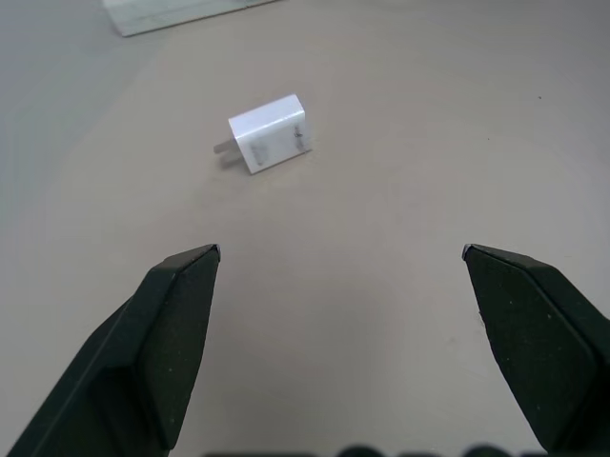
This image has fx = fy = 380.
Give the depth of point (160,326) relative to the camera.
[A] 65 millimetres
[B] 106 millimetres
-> [A]
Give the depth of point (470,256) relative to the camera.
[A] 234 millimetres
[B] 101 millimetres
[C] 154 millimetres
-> [B]
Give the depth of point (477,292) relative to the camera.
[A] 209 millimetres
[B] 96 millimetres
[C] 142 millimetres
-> [B]
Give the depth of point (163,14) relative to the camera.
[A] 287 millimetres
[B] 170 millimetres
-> [A]
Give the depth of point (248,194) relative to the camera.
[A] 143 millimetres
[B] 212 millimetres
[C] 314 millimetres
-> [B]
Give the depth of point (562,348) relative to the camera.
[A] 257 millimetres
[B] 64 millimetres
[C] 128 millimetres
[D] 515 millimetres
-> [B]
